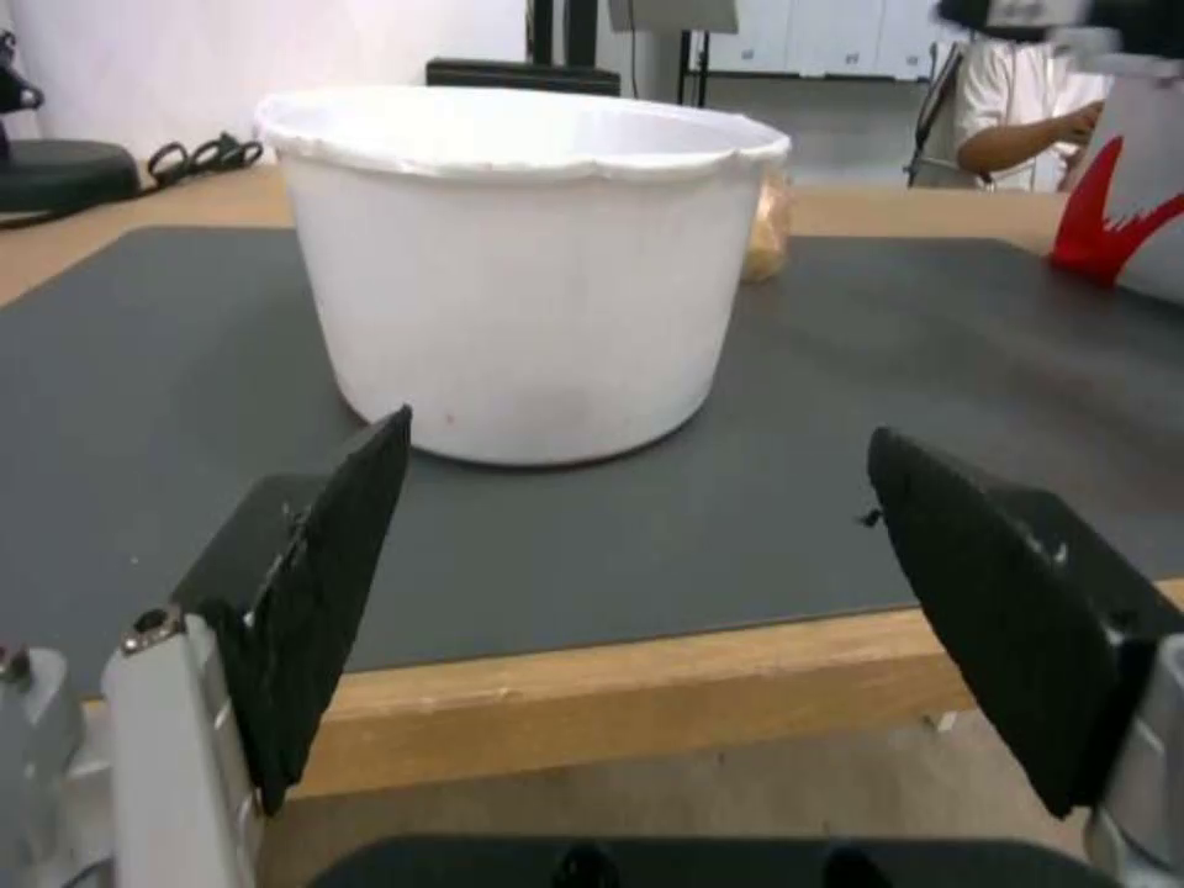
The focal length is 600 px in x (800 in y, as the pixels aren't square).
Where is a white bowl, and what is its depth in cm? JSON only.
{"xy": [524, 257], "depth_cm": 20.3}
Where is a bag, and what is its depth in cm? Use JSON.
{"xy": [1120, 236], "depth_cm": 47.7}
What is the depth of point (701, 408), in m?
0.29
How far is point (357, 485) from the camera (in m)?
0.10
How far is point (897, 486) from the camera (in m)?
0.12
